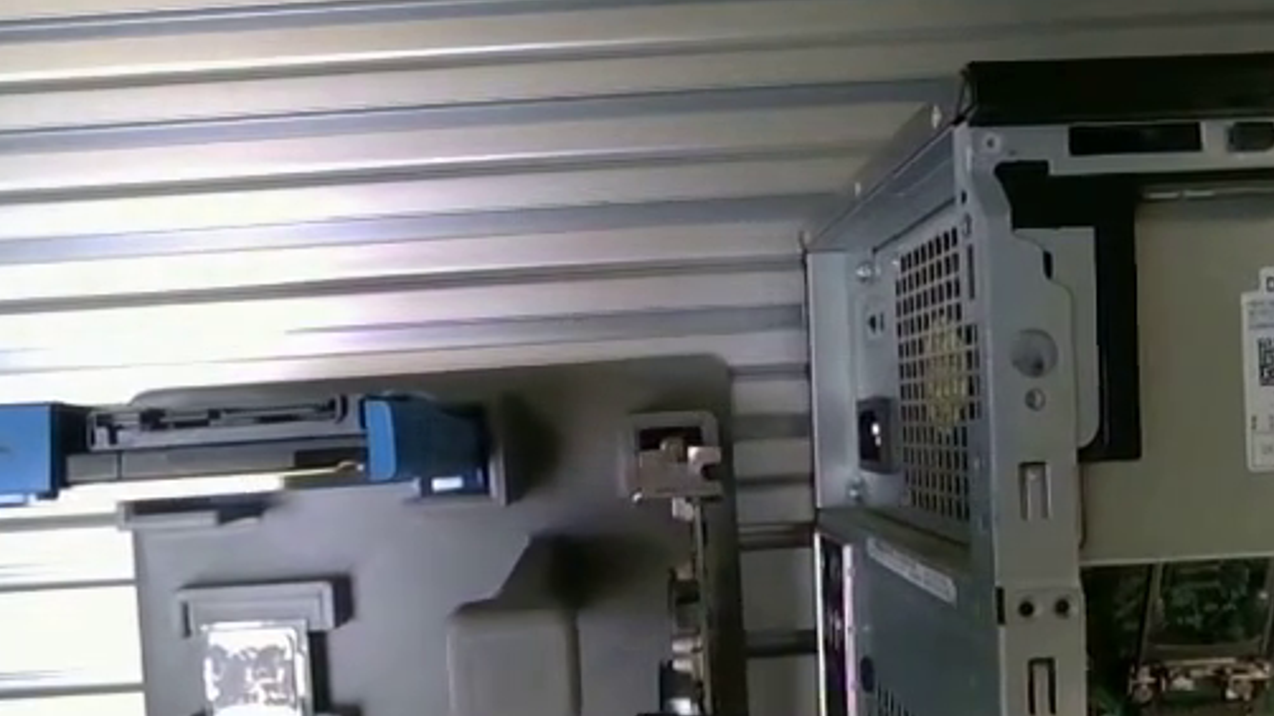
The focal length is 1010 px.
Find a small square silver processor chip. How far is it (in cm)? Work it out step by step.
Position in the image: (257, 666)
Edge pixels: (204, 675), (308, 675)
Size in pixels = 308 - 204 = 104 px
Physical size ≈ 3.6 cm
Distance = focal length * physical size / size in pixels = 1010 * 3.6 / 104 = 35.0 cm
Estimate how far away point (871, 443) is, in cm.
32.4
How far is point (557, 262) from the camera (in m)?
0.362
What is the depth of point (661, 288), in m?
0.362
